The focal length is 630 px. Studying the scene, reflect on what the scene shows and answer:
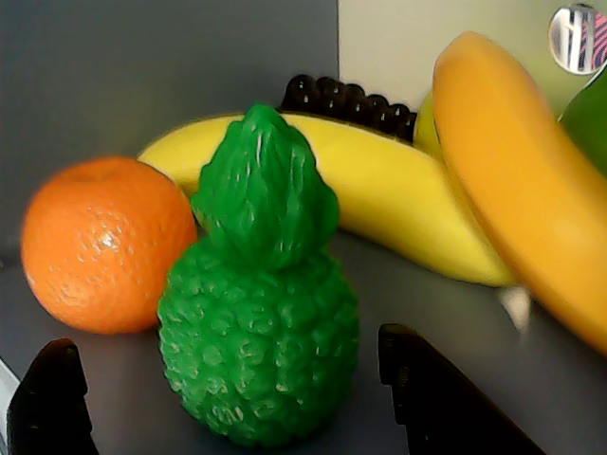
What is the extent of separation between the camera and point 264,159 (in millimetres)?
102

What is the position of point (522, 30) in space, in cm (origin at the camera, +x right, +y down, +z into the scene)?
(8.6, -8.4, 26.5)

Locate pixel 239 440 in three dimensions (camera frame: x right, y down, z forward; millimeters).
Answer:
(-17, 44, 123)

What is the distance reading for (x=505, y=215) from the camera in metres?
0.15

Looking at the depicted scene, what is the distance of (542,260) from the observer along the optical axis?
14.6cm

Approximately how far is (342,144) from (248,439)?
0.11 metres

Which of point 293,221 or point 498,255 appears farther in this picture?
point 498,255

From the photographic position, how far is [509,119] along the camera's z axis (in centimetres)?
16.3

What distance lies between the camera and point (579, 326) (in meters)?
0.14

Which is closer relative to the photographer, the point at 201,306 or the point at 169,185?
the point at 201,306

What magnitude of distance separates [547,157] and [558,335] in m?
0.05

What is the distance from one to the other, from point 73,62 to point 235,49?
7.1cm

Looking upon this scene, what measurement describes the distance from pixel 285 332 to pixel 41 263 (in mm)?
81

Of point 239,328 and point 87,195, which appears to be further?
point 87,195

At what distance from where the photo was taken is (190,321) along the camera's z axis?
0.374 feet

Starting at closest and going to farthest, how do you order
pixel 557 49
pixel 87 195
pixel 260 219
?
1. pixel 260 219
2. pixel 87 195
3. pixel 557 49

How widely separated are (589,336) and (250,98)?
7.26 inches

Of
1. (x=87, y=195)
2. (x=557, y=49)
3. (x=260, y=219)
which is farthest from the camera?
(x=557, y=49)

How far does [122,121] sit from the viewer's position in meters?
0.24

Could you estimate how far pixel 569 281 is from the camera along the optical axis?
0.463 ft

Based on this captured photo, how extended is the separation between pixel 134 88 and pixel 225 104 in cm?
4.3

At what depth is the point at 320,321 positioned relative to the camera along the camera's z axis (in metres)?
0.12

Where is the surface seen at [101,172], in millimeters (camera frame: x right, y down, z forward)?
(-59, -14, 161)
